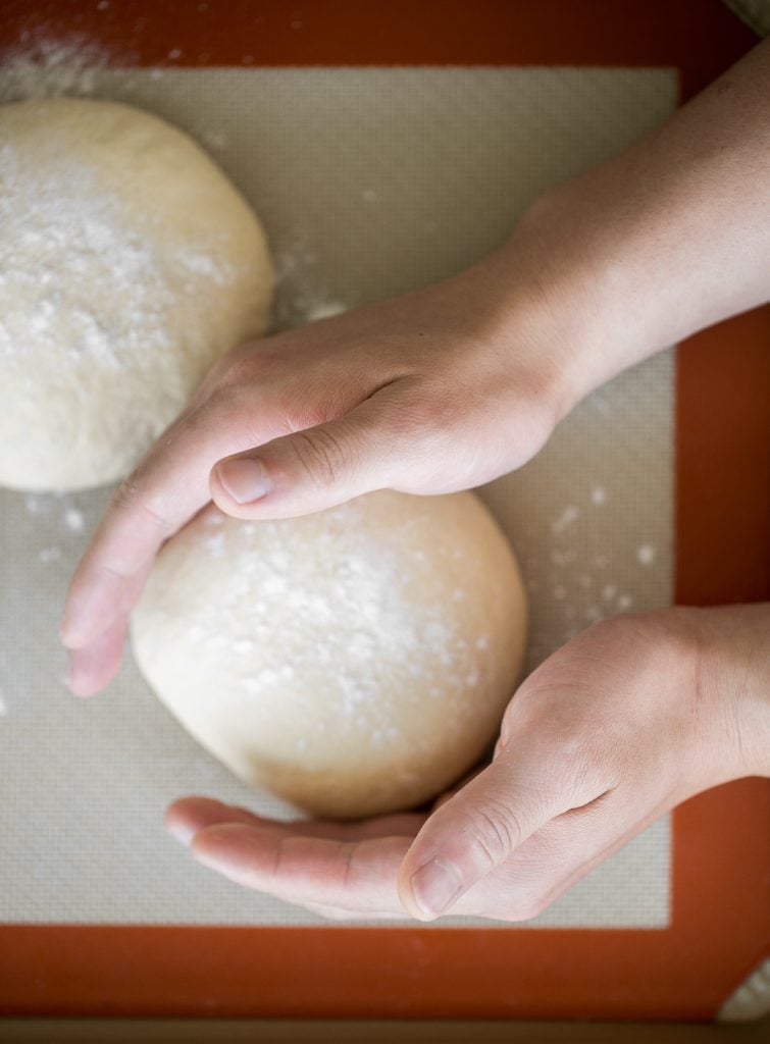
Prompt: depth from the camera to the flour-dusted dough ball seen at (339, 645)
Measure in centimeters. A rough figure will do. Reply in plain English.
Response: It's 45 cm away.

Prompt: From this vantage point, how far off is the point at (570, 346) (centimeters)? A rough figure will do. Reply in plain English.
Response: 45 cm, roughly.

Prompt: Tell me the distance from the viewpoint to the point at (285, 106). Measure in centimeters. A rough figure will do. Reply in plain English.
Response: 50 cm, roughly.

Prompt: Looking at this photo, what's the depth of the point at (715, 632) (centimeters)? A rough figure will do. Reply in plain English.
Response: That's 45 cm.

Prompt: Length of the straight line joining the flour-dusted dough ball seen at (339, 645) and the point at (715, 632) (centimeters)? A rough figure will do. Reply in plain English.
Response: I get 12 cm.

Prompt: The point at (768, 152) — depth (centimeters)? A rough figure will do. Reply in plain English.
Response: Somewhere near 43 cm.

